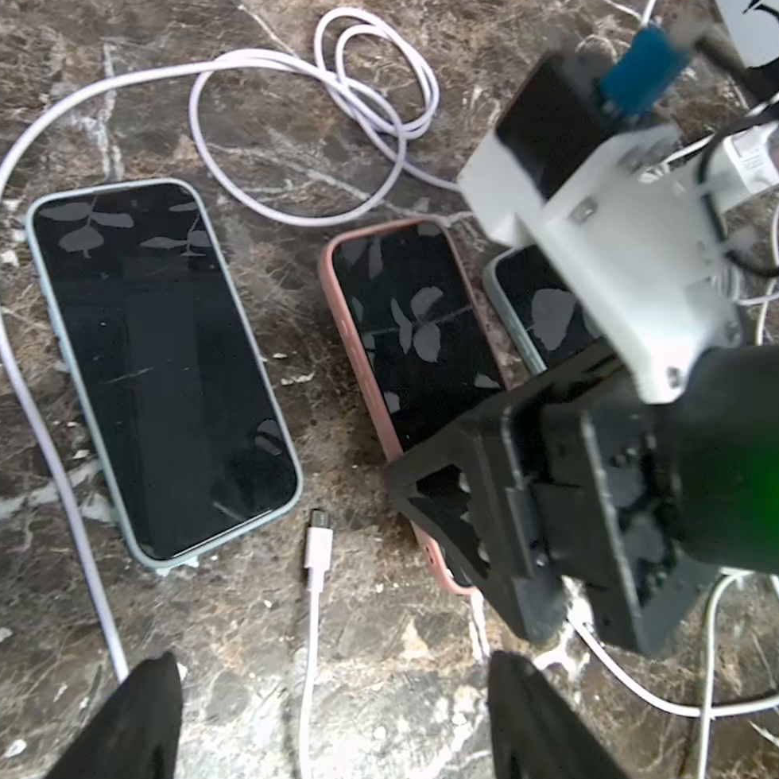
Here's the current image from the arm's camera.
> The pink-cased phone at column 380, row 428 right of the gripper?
Yep
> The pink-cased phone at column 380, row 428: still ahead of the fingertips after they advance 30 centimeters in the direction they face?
Nope
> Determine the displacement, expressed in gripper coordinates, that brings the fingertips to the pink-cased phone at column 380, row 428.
2.1 centimeters right / 3.6 centimeters down / 13.5 centimeters forward
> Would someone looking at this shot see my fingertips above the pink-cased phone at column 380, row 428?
Nope
